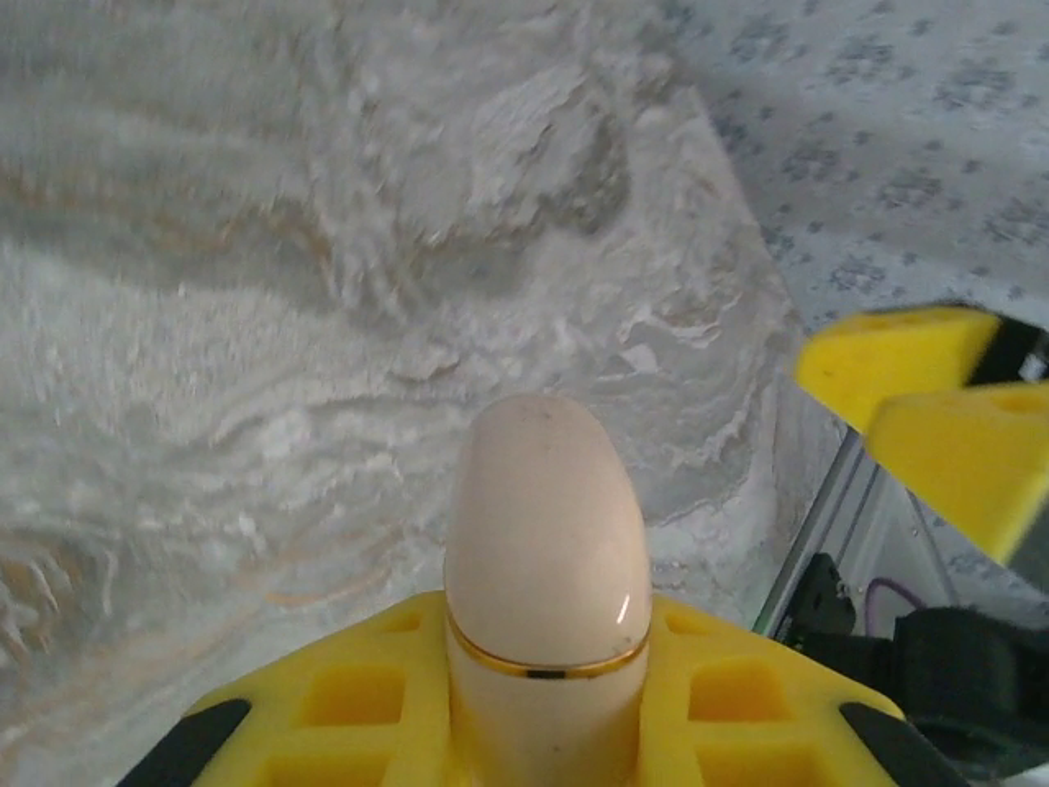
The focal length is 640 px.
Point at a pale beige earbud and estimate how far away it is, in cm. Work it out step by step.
Pixel: (548, 586)
Edge pixels: (446, 591), (649, 591)
Apparent size = 649 - 446 = 203 px
Actual size: about 2.0 cm
Distance from the camera = focal length * actual size / apparent size = 640 * 2.0 / 203 = 6.3 cm
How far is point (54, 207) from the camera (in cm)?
21.8
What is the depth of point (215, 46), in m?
0.268
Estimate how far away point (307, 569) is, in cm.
25.4
